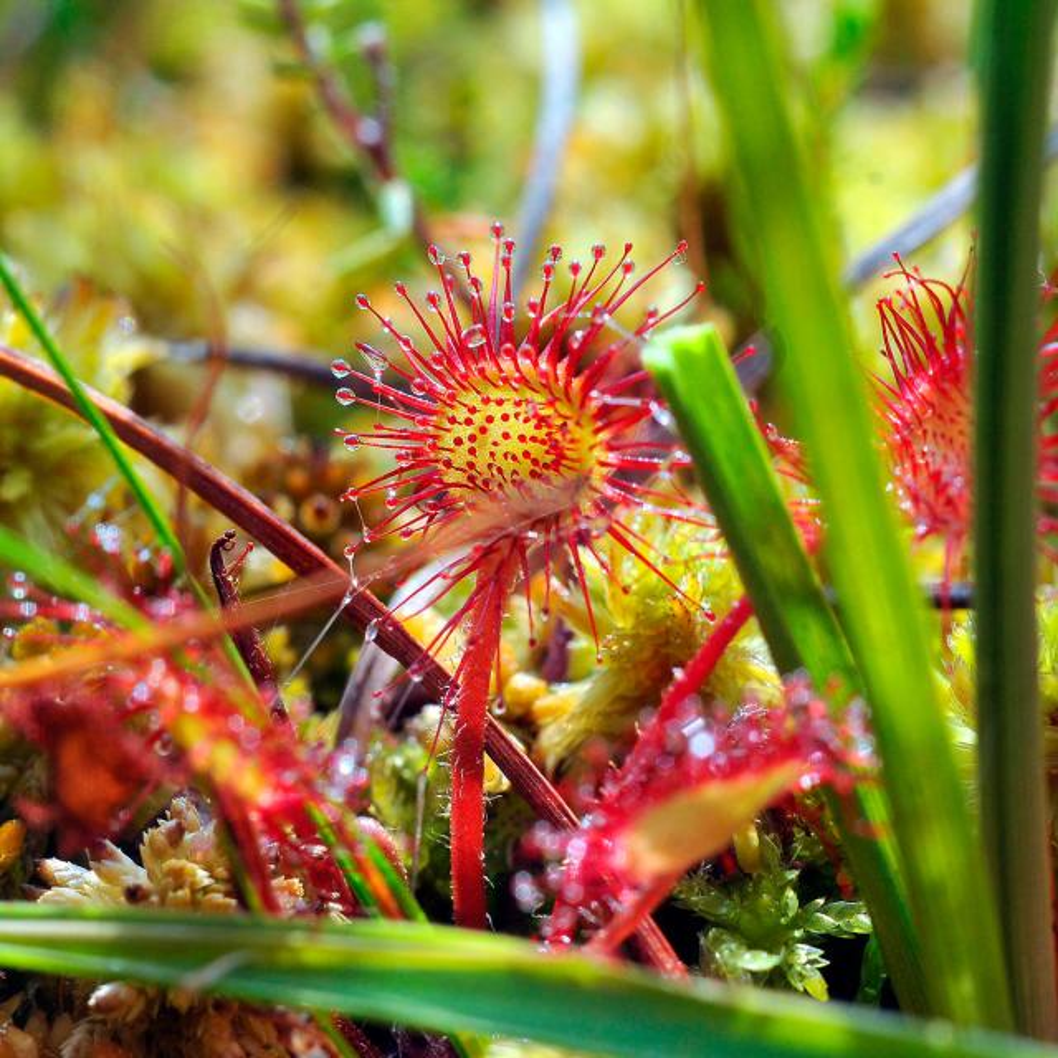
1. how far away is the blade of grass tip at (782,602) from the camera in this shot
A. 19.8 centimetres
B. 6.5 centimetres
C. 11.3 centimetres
B. 6.5 centimetres
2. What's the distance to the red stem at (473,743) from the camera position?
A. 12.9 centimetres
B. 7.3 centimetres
B. 7.3 centimetres
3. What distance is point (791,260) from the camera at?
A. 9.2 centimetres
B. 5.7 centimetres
B. 5.7 centimetres
